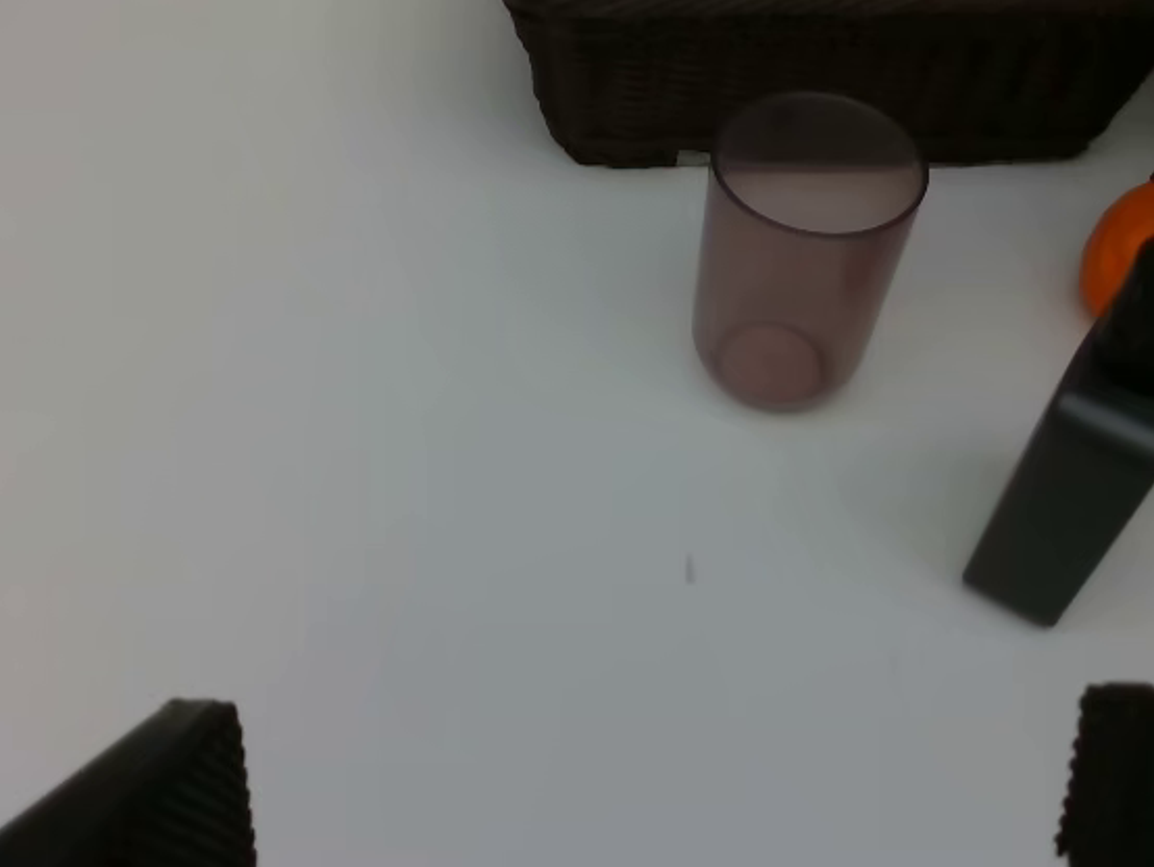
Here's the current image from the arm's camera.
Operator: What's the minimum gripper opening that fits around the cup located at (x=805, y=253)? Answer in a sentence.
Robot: The span of the cup located at (x=805, y=253) from edge to edge is 2.5in.
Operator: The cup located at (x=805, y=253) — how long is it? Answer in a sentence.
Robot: From one end to the other, the cup located at (x=805, y=253) is roughly 4.4in.
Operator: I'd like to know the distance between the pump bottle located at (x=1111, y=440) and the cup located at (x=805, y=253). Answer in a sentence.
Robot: Taking depth into account, the pump bottle located at (x=1111, y=440) and the cup located at (x=805, y=253) are 4.1in apart.
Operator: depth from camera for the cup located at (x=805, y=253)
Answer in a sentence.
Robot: Along the camera's viewing axis, the cup located at (x=805, y=253) is 15.2in out.
